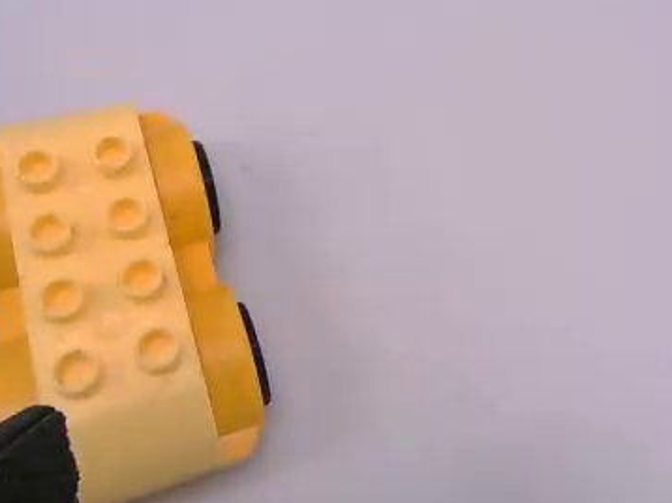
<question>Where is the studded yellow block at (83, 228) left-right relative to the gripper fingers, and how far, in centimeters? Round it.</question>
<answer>left by 7 cm</answer>
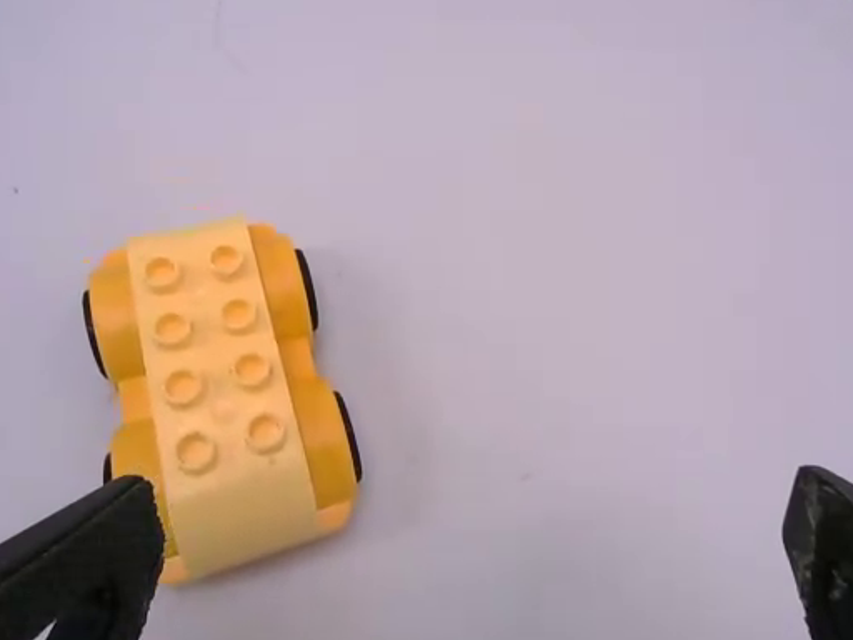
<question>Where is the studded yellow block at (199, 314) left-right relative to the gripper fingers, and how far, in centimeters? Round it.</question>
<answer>left by 7 cm</answer>
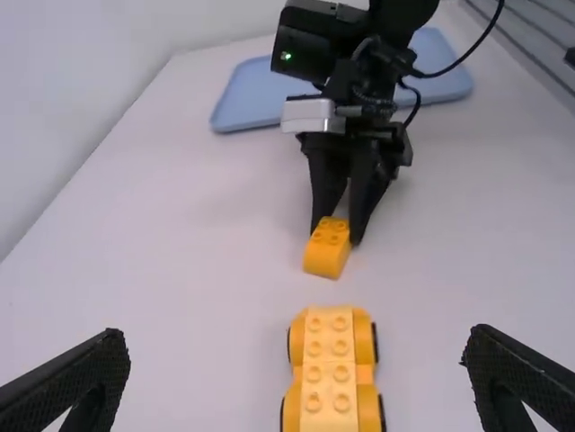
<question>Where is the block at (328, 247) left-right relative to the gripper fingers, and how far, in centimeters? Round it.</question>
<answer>right by 3 cm</answer>
